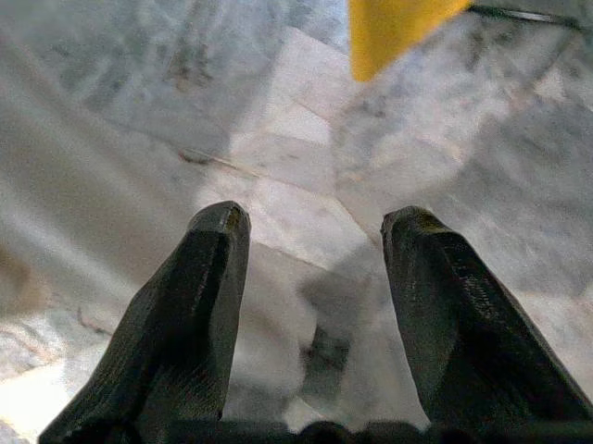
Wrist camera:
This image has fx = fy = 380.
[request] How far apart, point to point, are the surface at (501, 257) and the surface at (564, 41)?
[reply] 25.1 inches
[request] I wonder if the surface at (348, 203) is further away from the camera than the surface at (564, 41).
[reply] No
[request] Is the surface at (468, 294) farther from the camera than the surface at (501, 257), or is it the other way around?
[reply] The surface at (501, 257)
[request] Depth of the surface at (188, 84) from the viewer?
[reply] 37.9 inches
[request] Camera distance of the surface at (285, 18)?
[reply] 41.6 inches
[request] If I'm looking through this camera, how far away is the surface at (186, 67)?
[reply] 39.1 inches
